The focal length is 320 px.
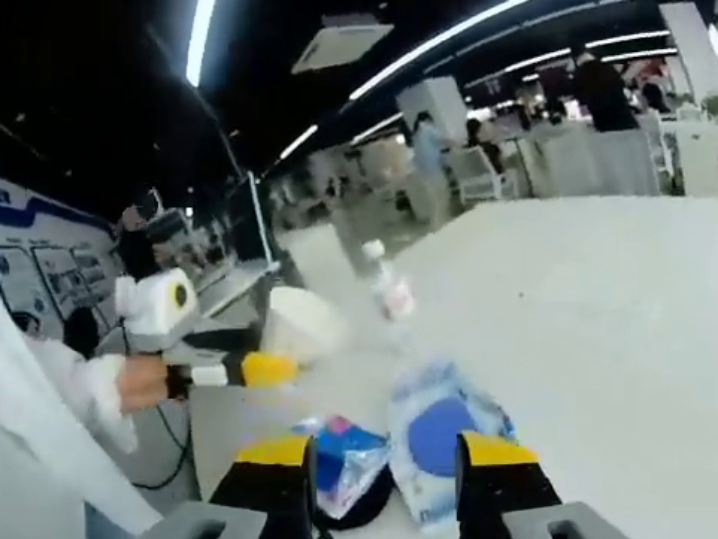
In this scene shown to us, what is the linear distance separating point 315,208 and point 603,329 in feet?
17.73

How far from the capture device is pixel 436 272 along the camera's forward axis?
735 mm

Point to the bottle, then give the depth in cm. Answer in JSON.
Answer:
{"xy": [391, 290], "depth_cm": 44.9}

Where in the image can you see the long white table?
(660,333)

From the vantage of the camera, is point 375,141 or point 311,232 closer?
point 311,232

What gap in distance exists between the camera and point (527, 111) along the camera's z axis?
118.95 inches

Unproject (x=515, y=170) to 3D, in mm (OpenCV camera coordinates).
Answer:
(1649, -1087, 2976)

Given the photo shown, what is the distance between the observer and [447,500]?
8.17 inches

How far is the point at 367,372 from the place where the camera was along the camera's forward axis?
0.47m

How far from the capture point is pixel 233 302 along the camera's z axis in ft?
2.36

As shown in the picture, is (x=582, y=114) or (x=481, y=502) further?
(x=582, y=114)

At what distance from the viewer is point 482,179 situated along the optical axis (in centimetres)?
282.9

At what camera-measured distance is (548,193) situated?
3.51m

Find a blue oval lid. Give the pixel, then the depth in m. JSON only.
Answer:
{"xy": [436, 442], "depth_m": 0.281}

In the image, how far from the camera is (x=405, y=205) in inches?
198.07

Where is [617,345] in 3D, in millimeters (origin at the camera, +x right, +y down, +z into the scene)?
(316, 88, 284)

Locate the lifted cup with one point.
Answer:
(300, 324)

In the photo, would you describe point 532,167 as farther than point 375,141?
No

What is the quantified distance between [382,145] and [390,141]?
152 millimetres

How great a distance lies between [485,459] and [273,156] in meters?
5.72

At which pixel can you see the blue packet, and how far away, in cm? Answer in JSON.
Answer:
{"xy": [344, 460], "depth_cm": 26.0}

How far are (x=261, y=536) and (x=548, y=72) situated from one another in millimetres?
3740
